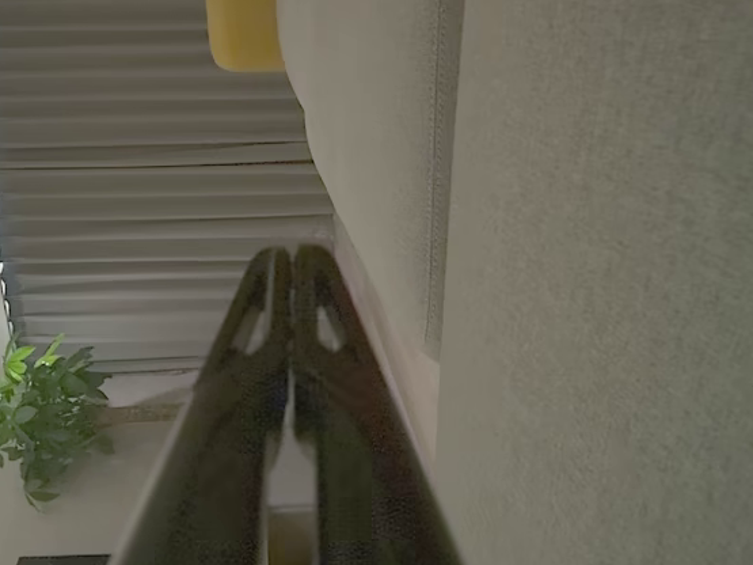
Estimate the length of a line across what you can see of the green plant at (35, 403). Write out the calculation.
Physical span ≈ 62.3 cm
Edge pixels: (4, 365), (81, 457)
Span in the image = √((81 − 4)² + (457 − 365)²) = 120 px
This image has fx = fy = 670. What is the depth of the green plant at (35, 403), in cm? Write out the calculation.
Distance = focal length × physical span ÷ span in the image = 670 × 62.3 ÷ 120 = 347.8 cm
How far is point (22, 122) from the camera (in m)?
3.698
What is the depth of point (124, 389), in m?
4.121
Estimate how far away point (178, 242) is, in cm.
398.3
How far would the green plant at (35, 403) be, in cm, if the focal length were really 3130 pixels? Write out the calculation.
Distance = focal length × physical span ÷ span in the image = 3130 × 62.3 ÷ 120 = 1625.0 cm
